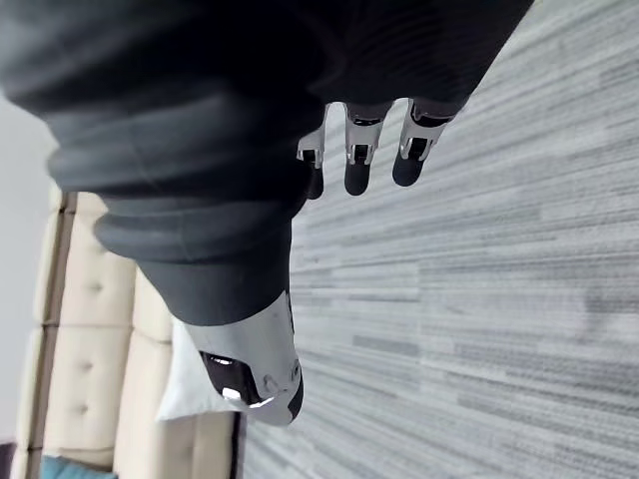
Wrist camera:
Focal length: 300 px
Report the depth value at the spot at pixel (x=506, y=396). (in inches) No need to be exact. 22 in
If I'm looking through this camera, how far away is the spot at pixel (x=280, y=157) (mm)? 56 mm
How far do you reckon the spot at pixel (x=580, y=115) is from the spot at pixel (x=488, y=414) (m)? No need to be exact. 0.56 m
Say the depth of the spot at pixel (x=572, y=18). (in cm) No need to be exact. 53 cm
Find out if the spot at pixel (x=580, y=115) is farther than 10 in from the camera Yes
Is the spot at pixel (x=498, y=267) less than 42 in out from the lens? Yes
